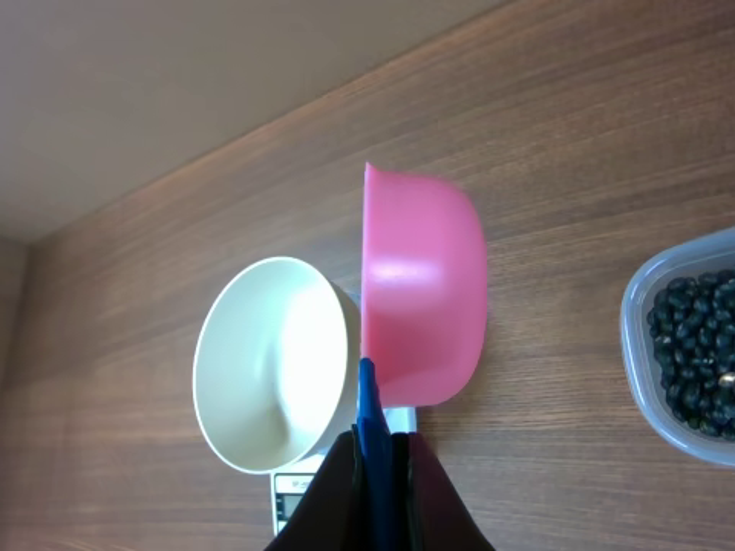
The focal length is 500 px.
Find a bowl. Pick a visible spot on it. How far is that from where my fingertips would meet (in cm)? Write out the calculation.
Where the fingertips would meet: pixel (382, 457), depth ≈ 9.5 cm
Bowl: pixel (274, 374), depth ≈ 45.9 cm
Forward = object depth − fingertip depth = 45.9 − 9.5 = 36.4 cm
Right of the fingertips ≈ -10.0 cm
Down from the fingertips ≈ 5.7 cm
Straight-line distance = √(forward² + right² + down²) = √(36.4² + (-10.0)² + 5.7²) = 38.2 cm
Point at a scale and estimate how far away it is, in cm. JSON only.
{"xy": [291, 481], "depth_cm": 44.4}
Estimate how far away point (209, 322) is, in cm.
43.6
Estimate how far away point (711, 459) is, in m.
0.245
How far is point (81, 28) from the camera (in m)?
0.478
